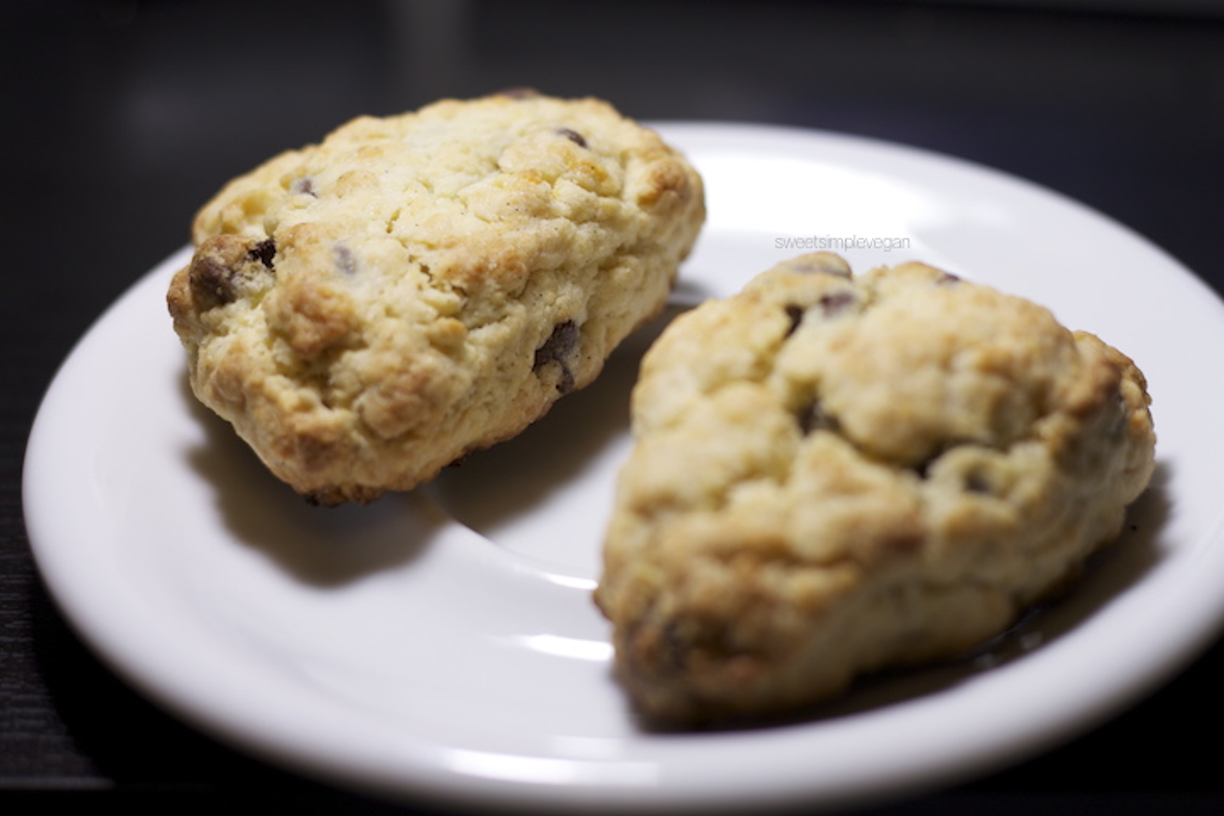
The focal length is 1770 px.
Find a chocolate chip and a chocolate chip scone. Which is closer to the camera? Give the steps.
Chocolate chip: at (560, 352), depth ≈ 30.2 cm
Chocolate chip scone: at (857, 483), depth ≈ 23.8 cm
Comparison: 23.8 < 30.2
Closer: chocolate chip scone
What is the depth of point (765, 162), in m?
0.382
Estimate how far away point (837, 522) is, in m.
0.236
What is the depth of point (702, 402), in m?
0.251
